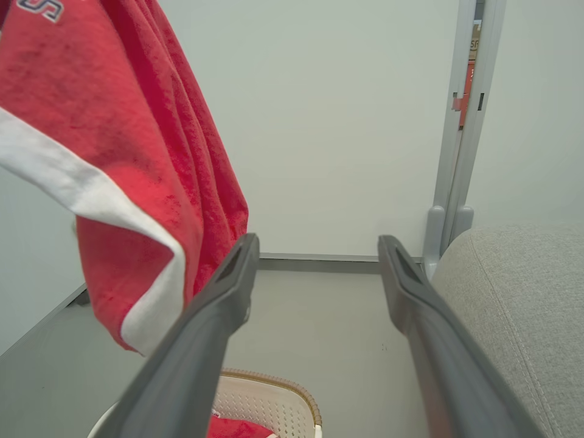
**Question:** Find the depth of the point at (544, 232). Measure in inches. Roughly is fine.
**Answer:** I'd say 15 in.

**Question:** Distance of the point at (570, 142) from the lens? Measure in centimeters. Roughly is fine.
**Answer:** About 60 cm from the camera.

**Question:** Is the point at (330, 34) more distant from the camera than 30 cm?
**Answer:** Yes.

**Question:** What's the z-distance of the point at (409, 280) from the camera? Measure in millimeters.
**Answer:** About 85 mm.

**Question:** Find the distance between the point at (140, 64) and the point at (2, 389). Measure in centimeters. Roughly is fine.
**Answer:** They're about 90 cm apart.

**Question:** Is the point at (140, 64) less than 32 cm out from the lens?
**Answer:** Yes.

